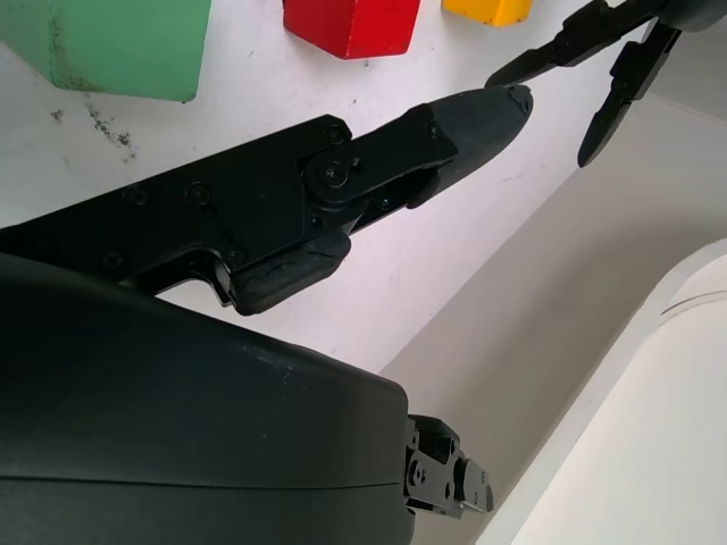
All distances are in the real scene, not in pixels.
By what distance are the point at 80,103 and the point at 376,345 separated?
525 mm

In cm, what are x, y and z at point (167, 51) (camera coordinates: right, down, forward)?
(-6.7, -7.3, 14.5)

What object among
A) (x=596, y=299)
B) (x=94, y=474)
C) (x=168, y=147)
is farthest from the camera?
(x=596, y=299)

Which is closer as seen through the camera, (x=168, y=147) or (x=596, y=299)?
(x=168, y=147)

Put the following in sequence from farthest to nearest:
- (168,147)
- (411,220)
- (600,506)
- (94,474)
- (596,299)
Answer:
(596,299) > (600,506) > (411,220) > (168,147) > (94,474)

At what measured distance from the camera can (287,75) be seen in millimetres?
253

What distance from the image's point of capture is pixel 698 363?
91.2cm

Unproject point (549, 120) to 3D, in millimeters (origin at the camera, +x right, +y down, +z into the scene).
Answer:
(257, -224, 648)

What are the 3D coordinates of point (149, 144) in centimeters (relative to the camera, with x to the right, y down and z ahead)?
(-11.2, -6.5, 22.2)

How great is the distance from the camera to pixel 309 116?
288 mm

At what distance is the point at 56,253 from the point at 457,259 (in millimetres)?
667

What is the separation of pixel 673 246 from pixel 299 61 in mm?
1058

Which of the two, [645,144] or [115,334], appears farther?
[645,144]

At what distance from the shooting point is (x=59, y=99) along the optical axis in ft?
0.580

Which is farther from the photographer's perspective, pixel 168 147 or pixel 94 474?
pixel 168 147

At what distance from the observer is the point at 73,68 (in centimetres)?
12.9

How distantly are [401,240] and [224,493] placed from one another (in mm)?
455

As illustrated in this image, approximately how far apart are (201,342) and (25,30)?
12.7 centimetres

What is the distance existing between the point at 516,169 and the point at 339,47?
0.514m

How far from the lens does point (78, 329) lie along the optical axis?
0.164 feet

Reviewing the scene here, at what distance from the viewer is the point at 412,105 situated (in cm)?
36.5

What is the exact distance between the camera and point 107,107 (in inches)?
7.60

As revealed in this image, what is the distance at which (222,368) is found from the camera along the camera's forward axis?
0.062 m
